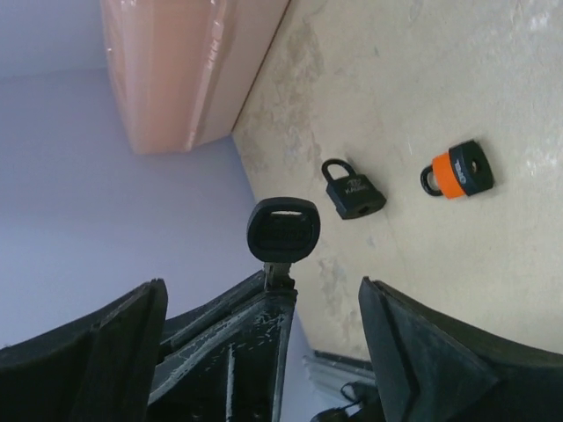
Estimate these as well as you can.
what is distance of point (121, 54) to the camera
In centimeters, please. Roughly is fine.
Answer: 55
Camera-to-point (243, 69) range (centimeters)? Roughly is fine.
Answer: 61
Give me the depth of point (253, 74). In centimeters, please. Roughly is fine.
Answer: 64
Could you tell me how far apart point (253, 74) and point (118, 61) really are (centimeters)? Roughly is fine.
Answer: 22
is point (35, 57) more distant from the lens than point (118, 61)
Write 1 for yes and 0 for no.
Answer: 1
